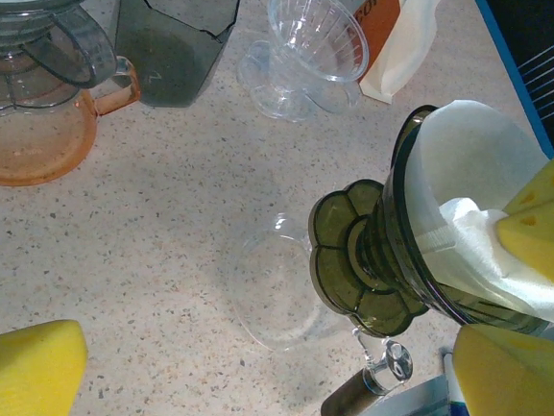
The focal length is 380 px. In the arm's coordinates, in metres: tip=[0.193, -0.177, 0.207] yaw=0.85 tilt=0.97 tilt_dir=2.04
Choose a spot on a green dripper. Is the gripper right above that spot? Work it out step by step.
Green dripper: at (378, 263)
Going straight down, the gripper lands at: (133, 354)
Error right in the picture ≈ 0.095 m
Error up in the picture ≈ 0.043 m
Picture right, in the arm's axes = (cos(yaw), sin(yaw)) = (cos(0.85), sin(0.85)) = (0.660, 0.751)
Picture up, in the arm's axes = (-sin(yaw), cos(yaw)) = (-0.751, 0.660)
Move = error right * picture right + error up * picture up = 0.095 * (0.660, 0.751) + 0.043 * (-0.751, 0.660) = (0.030, 0.100) m
Target = tip + move = (0.193, -0.177) + (0.030, 0.100) = (0.223, -0.077) m
Length of the move = sqrt(0.030^2 + 0.100^2) = 0.104 m
Lined up (within 0.02 m)? 0.104 >= 0.02, so no
